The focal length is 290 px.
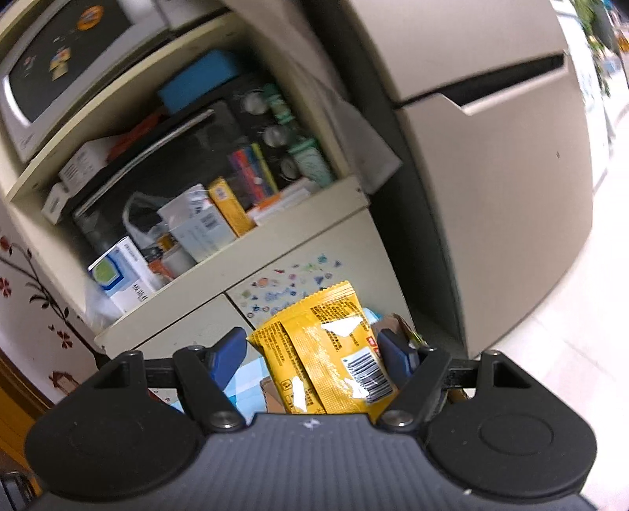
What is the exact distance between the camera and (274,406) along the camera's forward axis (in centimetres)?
32.8

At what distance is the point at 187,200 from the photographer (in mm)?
358

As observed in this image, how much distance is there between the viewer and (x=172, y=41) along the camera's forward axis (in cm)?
31.6

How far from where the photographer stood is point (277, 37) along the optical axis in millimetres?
299

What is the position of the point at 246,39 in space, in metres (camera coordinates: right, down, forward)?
(-0.113, -0.392, 0.391)

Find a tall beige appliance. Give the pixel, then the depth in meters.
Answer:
(491, 157), 0.362 meters

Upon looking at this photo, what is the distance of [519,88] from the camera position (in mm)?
328

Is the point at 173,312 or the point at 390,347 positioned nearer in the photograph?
the point at 390,347

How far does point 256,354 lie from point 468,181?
452 millimetres

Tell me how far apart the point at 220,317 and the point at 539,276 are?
667 millimetres

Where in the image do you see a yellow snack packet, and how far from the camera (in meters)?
(326,353), 0.127 meters

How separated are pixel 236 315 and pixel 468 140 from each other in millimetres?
448

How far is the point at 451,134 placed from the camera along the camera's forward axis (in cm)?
33.4

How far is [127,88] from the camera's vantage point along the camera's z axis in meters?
0.317

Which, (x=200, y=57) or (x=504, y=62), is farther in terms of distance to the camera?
(x=200, y=57)

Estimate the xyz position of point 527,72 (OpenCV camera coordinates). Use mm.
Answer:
(391, -348, 333)

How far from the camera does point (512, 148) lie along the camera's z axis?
1.197 ft

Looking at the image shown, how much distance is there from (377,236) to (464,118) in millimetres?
240
